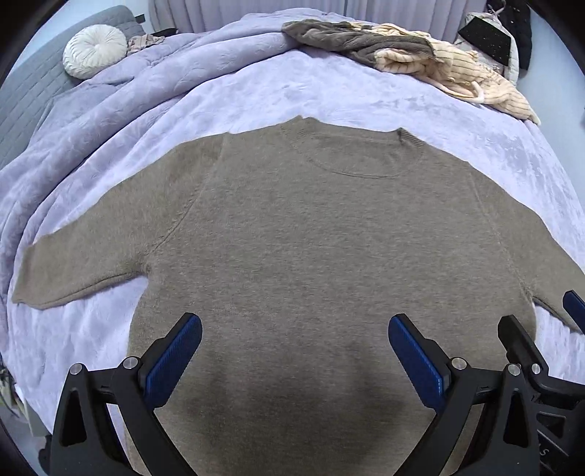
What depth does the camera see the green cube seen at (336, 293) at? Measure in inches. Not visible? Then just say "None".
None
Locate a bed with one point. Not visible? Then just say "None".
(329, 99)
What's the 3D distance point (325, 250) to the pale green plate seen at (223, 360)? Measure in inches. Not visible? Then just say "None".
None
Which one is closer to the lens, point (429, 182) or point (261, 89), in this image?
Point (429, 182)
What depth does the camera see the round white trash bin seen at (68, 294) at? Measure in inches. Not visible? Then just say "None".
None
